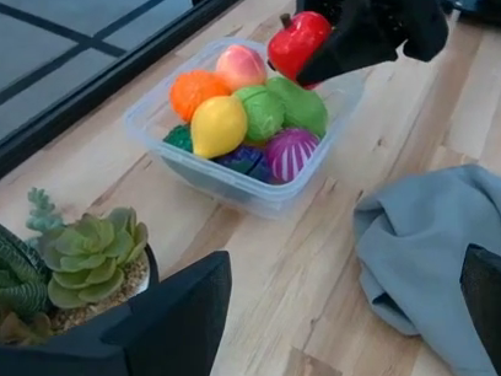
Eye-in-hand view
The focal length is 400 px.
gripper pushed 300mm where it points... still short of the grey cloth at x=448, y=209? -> no
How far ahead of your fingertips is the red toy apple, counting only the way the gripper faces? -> roughly 237mm
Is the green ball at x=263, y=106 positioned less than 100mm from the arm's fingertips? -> no
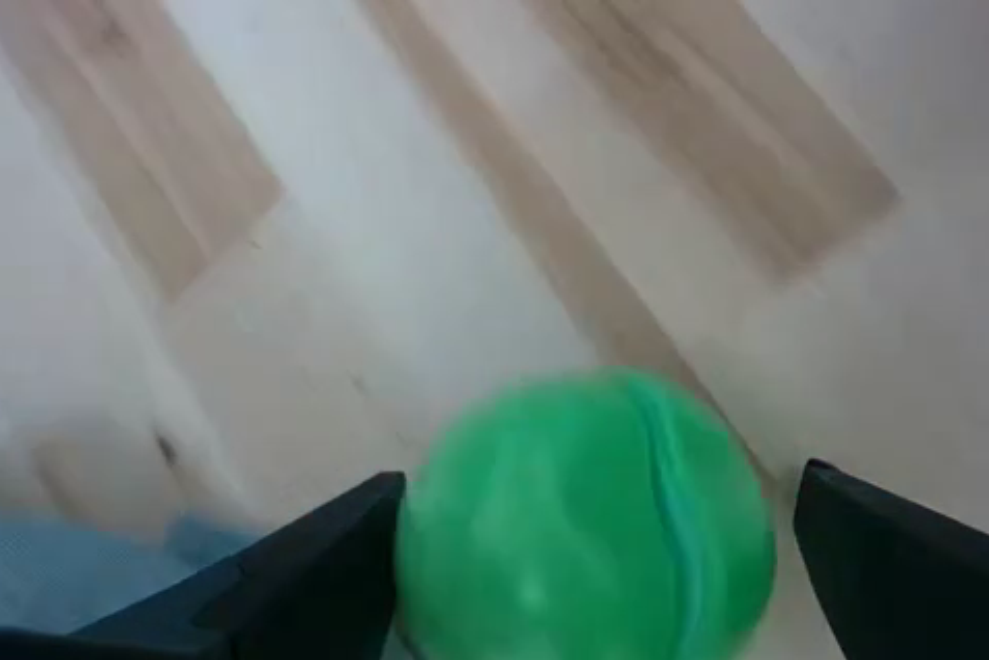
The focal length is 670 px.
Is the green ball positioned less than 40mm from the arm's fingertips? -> yes
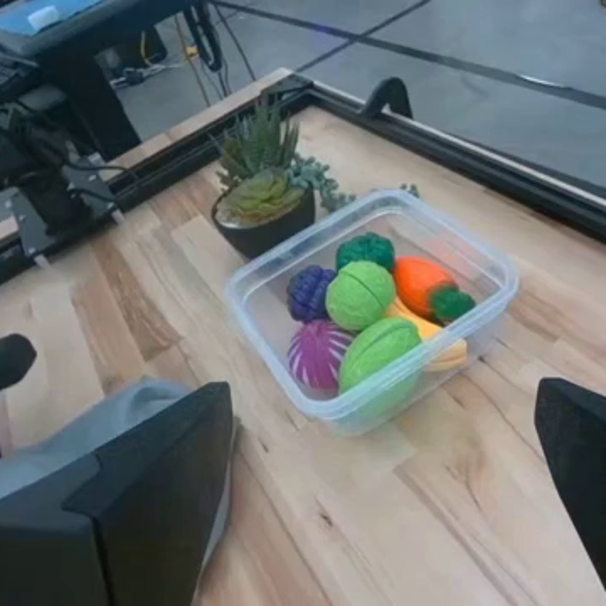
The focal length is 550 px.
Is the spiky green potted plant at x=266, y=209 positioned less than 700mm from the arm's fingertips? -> yes
